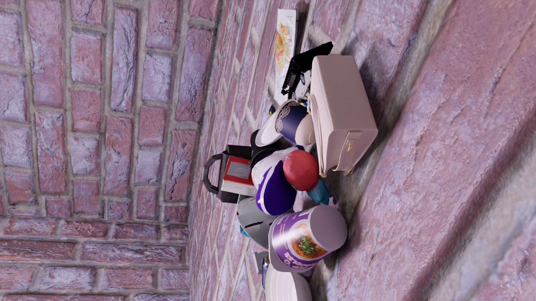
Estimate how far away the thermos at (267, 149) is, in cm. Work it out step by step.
Edge pixels: (250, 167), (279, 147)
Real size across the view ≈ 10.2 cm
Size in pixels = √((279 − 250)² + (167 − 147)²) = 35 px
Focal length ≈ 380 px
Distance from the camera = focal length × real size / size in pixels = 380 × 10.2 / 35 = 110.7 cm
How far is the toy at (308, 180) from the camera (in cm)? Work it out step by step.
Edge pixels: (299, 149), (320, 204)
Real size across the view ≈ 11.7 cm
Size in pixels = √((320 − 299)² + (204 − 149)²) = 59 px
Distance from the camera = focal length × real size / size in pixels = 380 × 11.7 / 59 = 75.4 cm
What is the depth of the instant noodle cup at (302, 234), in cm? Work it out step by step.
Edge pixels: (268, 238), (346, 238)
Real size across the view ≈ 14.9 cm
Size in pixels = 346 − 268 = 78 px
Distance from the camera = focal length × real size / size in pixels = 380 × 14.9 / 78 = 72.6 cm
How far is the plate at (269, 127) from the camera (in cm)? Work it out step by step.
Edge pixels: (276, 113), (255, 141)
Real size across the view ≈ 9.4 cm
Size in pixels = √((276 − 255)² + (141 − 113)²) = 35 px
Distance from the camera = focal length × real size / size in pixels = 380 × 9.4 / 35 = 102.1 cm
